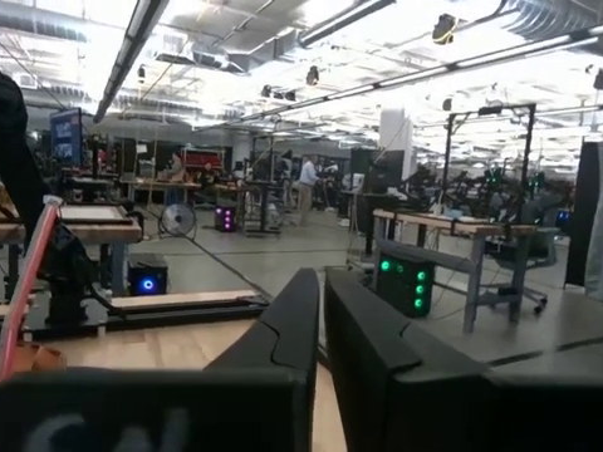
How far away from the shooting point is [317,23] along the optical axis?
14.558 ft

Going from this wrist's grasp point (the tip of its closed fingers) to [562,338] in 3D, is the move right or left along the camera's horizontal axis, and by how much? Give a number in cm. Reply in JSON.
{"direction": "right", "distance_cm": 192.8}

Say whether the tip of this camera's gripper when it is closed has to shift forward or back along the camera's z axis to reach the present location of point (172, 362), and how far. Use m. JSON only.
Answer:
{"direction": "forward", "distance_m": 0.511}

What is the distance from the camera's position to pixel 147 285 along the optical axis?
2700 mm

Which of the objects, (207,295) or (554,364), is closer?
(207,295)

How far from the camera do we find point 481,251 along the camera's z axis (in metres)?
3.160

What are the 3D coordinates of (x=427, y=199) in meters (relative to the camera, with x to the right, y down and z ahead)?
(1.150, -0.250, 3.772)

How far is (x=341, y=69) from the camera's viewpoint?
17.316ft

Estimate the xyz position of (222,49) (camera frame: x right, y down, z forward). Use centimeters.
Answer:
(-102.2, -228.7, 517.0)

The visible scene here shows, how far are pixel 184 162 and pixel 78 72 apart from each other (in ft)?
5.247

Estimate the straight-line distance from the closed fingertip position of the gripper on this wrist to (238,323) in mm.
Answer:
722

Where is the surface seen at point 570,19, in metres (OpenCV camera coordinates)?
(2.327, -1.790, 3.582)

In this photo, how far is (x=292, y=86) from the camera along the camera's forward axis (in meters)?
5.407

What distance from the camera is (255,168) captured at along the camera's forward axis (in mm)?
5557

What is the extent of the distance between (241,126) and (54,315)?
508.3 centimetres

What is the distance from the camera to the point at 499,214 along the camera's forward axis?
11.545 ft

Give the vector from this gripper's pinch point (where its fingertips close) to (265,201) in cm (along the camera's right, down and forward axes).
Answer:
(-49.7, -35.2, 536.0)

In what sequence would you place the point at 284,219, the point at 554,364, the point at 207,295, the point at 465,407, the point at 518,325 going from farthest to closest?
the point at 284,219, the point at 518,325, the point at 554,364, the point at 207,295, the point at 465,407

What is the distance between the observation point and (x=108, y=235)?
1.884m

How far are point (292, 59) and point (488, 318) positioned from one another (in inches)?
151.31

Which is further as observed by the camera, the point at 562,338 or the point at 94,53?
the point at 94,53

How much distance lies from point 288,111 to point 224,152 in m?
1.037

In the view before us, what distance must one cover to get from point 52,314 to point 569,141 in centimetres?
575.1

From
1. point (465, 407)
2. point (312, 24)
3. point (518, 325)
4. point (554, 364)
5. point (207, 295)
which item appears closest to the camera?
point (465, 407)

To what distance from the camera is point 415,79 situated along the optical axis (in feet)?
16.522

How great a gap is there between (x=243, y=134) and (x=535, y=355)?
4.207 m

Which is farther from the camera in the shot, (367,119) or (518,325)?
(367,119)
